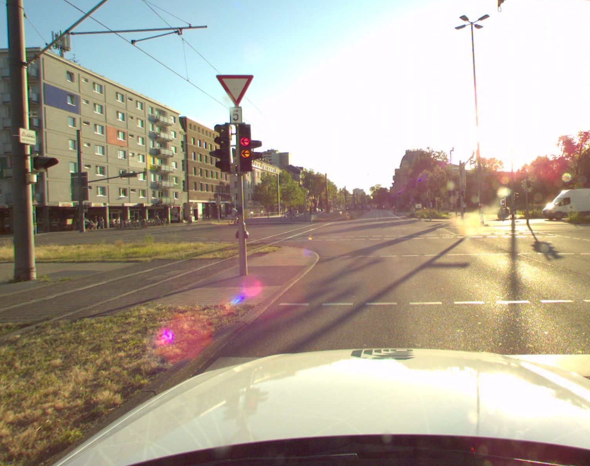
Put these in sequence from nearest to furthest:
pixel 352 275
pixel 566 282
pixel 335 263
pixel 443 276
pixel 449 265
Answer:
1. pixel 566 282
2. pixel 443 276
3. pixel 352 275
4. pixel 449 265
5. pixel 335 263

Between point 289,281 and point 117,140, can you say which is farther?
point 117,140

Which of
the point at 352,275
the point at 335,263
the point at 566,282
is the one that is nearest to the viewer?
the point at 566,282

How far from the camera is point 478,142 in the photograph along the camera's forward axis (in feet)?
79.9

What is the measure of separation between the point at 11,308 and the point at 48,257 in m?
8.07

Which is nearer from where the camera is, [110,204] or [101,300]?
[101,300]

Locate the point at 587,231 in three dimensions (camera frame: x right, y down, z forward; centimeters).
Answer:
(1551, 0, 1741)

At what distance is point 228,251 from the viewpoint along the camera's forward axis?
1542 cm

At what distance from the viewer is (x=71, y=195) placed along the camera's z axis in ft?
165

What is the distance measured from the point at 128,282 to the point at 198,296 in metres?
3.03

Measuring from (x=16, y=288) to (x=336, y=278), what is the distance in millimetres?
6845

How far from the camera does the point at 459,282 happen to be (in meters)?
6.96

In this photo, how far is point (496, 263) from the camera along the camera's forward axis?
356 inches

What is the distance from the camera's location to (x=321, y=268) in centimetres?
981

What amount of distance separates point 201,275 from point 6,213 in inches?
2182

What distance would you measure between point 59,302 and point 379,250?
8661 millimetres

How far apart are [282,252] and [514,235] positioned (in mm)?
11061

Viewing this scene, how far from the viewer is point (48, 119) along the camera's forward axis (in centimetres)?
5059

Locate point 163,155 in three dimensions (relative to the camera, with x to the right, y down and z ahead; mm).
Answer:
(-21712, -13541, 71253)

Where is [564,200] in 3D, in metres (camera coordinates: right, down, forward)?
(25.18, -2.90, 30.90)

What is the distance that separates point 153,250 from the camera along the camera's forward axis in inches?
601

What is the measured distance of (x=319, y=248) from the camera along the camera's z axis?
14625 millimetres

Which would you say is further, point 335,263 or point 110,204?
point 110,204
